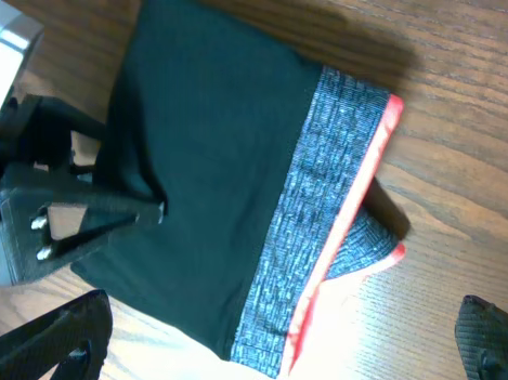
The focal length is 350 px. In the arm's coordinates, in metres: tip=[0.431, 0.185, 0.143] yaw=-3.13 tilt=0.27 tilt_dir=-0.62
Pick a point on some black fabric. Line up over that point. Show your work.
Black fabric: pixel (216, 86)
Spot straight below the gripper: (328, 201)
Offset right in the image ~ -0.071 m
Offset up in the image ~ 0.065 m
Image right, in the arm's axes = (cos(yaw), sin(yaw)) = (cos(-3.13), sin(-3.13)) = (-1.000, -0.012)
Image up, in the arm's axes = (-sin(yaw), cos(yaw)) = (0.012, -1.000)
Move = offset right * image right + offset up * image up = -0.071 * (-1.000, -0.012) + 0.065 * (0.012, -1.000) = (0.072, -0.064) m
New position = tip + move = (0.431, 0.185) + (0.072, -0.064) = (0.503, 0.121) m
Length of the move = sqrt(0.072**2 + (-0.064)**2) = 0.096 m
Lined up to begin with (within 0.02 m)? 0.096 >= 0.02, so no
